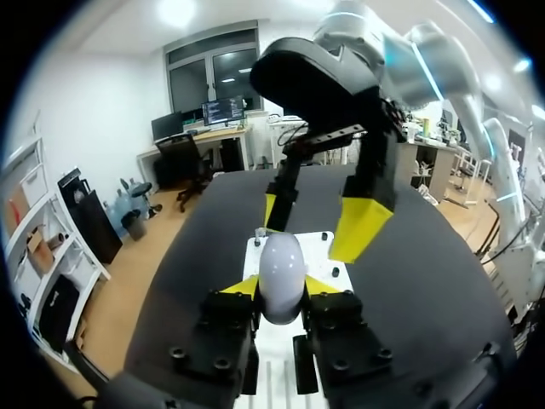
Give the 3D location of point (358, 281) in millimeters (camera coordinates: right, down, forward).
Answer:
(118, 110, 237)

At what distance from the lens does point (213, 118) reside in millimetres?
2013

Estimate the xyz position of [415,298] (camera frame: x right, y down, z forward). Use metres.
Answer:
(0.202, 0.135, 0.186)

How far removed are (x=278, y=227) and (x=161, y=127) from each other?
2.78 metres

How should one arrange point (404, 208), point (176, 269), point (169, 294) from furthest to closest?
point (404, 208) > point (176, 269) > point (169, 294)

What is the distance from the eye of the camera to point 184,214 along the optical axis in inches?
71.57

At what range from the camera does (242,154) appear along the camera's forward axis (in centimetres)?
217.1

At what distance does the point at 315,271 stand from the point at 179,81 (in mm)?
3424

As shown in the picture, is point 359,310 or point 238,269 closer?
point 359,310

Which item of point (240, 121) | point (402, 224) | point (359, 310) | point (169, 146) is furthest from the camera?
point (240, 121)

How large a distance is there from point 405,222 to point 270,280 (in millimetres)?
384

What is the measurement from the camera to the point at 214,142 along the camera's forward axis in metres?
2.05

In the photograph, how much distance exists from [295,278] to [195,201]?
222.0 centimetres

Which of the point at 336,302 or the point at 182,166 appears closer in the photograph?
the point at 336,302

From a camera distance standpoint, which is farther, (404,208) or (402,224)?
(404,208)

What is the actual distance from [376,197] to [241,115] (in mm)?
2346

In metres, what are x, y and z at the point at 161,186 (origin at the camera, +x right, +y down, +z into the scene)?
(-2.002, -0.376, 2.516)

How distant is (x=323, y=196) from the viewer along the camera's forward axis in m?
0.45

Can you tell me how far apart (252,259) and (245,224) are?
109 millimetres

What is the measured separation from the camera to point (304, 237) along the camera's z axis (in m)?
0.32

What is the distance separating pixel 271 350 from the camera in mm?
159

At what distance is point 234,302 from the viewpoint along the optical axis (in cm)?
7.2

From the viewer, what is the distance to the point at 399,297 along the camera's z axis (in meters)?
0.20
